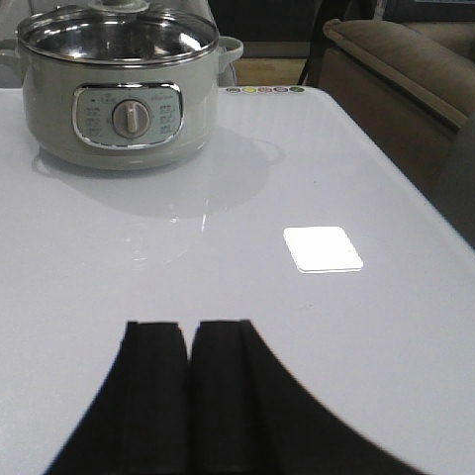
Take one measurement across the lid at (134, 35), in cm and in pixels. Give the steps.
Actual size ≈ 23.1 cm
Edge pixels: (18, 38), (217, 33)
Apparent size = √((217 − 18)² + (38 − 33)²) = 199 px
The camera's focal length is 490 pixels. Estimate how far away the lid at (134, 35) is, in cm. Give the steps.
Distance from the camera = focal length × actual size / apparent size = 490 × 23.1 / 199 = 56.9 cm
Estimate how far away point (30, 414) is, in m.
0.335
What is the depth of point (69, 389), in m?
0.350
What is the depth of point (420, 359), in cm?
39.0
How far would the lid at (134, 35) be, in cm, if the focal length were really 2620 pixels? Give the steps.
Distance from the camera = focal length × actual size / apparent size = 2620 × 23.1 / 199 = 304.1 cm
